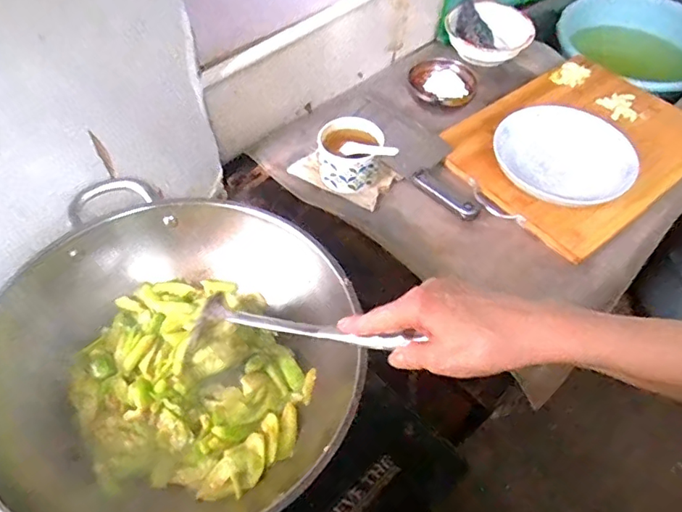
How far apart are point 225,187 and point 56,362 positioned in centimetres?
34.2

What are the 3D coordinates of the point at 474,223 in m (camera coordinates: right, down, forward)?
(0.181, -0.044, 0.727)

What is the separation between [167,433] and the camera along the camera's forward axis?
51.2cm

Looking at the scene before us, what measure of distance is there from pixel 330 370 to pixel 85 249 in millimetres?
290

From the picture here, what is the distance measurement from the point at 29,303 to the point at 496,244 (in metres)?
0.54

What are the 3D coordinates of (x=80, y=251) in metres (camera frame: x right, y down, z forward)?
(-0.276, -0.005, 0.566)

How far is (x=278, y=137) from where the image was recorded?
81.4cm

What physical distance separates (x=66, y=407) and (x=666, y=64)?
51.38 inches

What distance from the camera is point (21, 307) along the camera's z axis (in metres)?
0.52

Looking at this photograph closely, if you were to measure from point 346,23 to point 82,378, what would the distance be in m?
0.61

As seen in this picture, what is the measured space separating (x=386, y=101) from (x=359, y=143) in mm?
175

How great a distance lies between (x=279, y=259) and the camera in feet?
1.92

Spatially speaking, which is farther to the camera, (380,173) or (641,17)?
(641,17)

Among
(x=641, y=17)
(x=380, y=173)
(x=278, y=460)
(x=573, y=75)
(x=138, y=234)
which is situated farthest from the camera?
(x=641, y=17)

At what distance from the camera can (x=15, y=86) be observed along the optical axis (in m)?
0.52

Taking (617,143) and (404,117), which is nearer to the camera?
(617,143)

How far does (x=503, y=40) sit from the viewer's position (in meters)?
0.98

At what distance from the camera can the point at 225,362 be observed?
22.49 inches

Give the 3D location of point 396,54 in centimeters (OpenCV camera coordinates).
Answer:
(9.8, -35.7, 94.8)

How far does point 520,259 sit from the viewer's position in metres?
0.69

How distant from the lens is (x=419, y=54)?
3.130ft

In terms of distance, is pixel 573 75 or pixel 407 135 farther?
pixel 573 75

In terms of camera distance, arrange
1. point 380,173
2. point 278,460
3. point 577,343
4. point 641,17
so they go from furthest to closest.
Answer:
point 641,17
point 380,173
point 278,460
point 577,343
